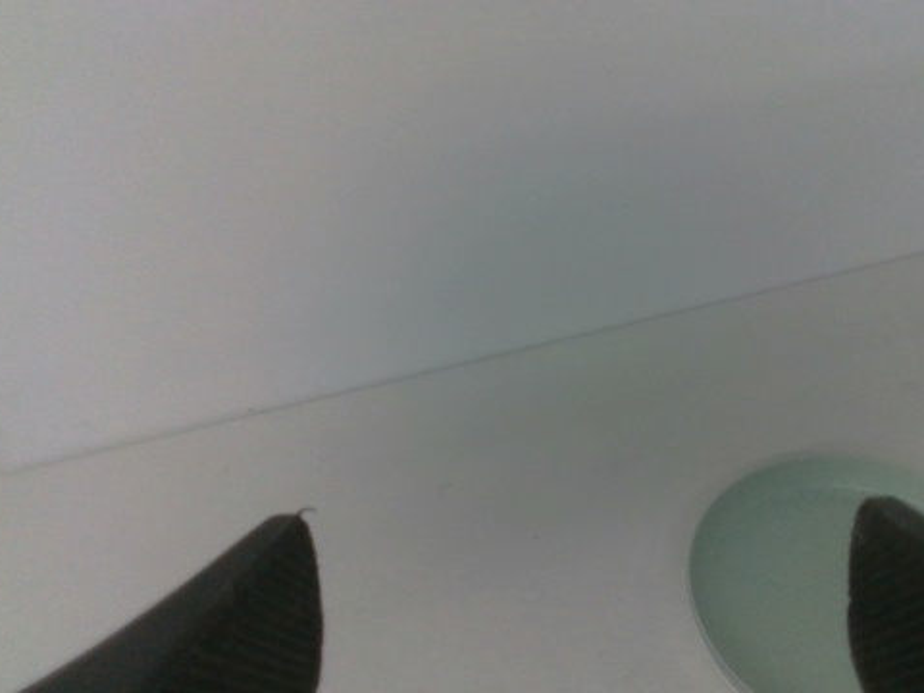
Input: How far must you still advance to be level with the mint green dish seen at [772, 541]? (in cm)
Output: 33.4 centimetres
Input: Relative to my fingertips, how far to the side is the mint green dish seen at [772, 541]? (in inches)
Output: 4.9 inches right
